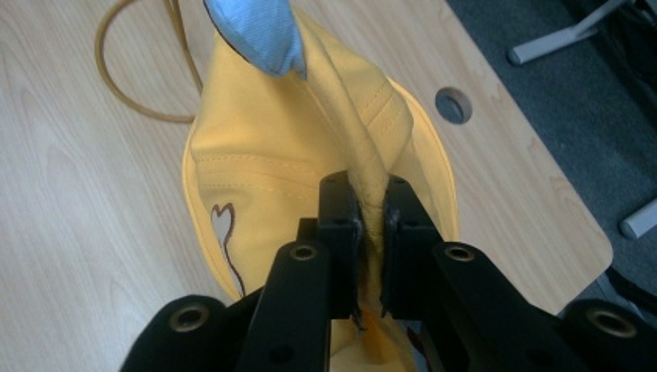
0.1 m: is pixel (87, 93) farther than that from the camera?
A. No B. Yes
B. Yes
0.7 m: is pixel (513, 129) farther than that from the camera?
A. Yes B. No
B. No
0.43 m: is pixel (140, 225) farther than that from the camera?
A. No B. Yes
A. No
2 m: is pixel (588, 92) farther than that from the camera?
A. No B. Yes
A. No
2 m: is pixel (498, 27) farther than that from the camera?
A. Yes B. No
B. No
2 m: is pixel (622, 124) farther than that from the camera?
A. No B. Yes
A. No
